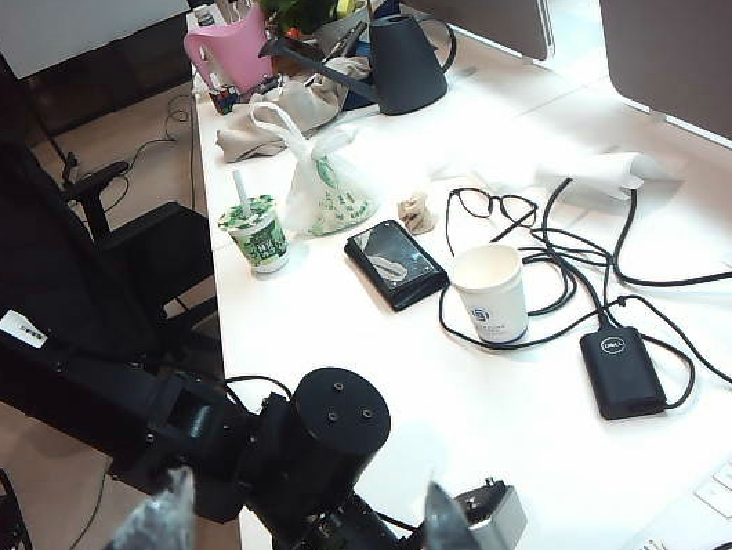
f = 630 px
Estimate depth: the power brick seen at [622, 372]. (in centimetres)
55.7 centimetres.
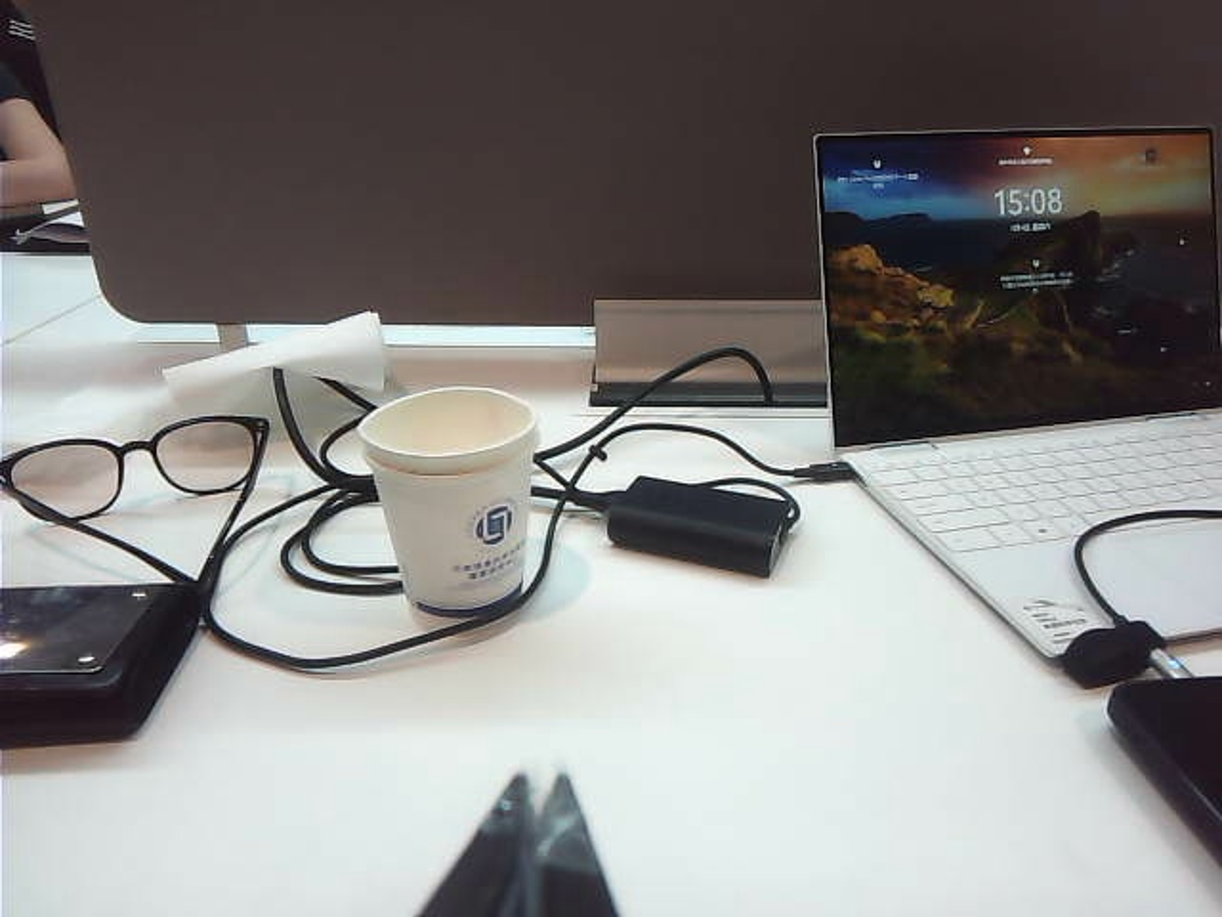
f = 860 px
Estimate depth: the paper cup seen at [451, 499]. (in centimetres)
35.5 centimetres.
